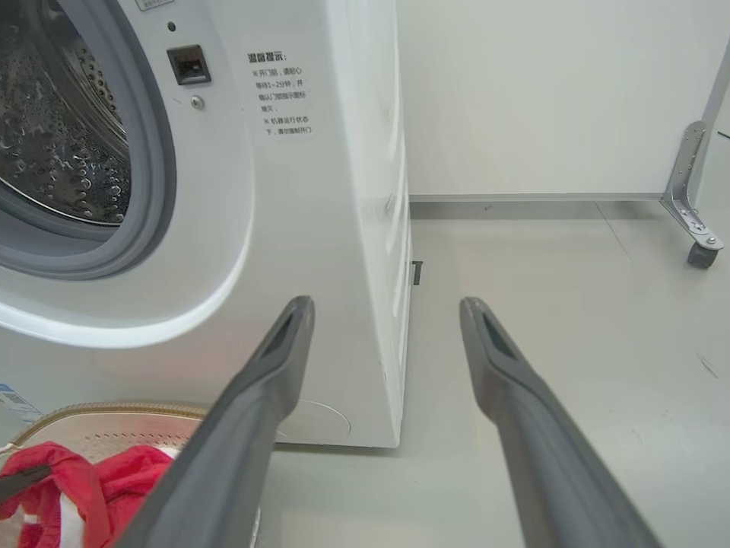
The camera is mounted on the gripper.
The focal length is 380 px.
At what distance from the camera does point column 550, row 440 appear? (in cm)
6.5 centimeters.

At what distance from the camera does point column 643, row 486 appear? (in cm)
40.6 centimeters.

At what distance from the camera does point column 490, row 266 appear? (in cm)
77.7 centimeters.

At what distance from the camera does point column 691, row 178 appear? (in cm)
75.5 centimeters.

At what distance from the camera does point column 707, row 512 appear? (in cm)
37.4 centimeters.

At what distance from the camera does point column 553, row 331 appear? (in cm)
61.4 centimeters.

